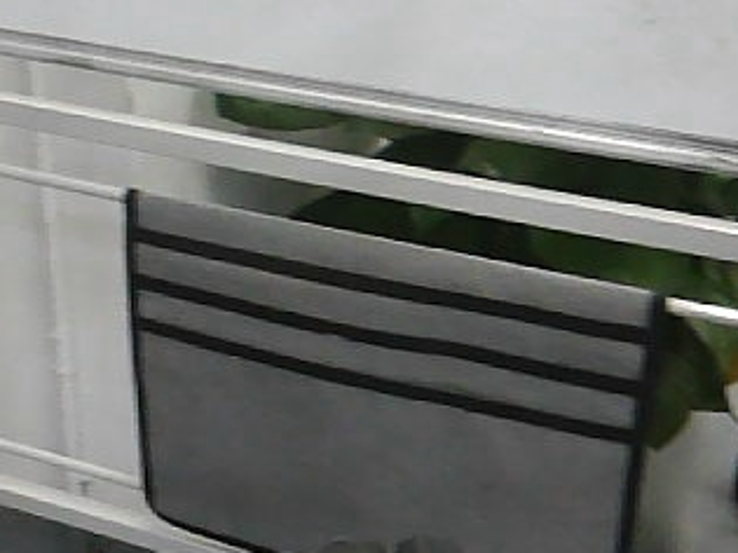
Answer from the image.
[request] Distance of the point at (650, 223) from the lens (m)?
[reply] I'd say 0.726 metres.
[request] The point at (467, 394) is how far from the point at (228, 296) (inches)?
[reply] Estimated: 7.8 inches.
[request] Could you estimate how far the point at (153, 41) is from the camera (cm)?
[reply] Roughly 84.0 centimetres from the viewpoint.
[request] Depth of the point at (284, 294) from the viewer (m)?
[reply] Looks like 0.856 metres.
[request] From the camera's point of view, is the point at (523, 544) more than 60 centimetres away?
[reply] Yep.
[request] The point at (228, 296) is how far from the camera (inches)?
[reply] 34.6 inches or so.
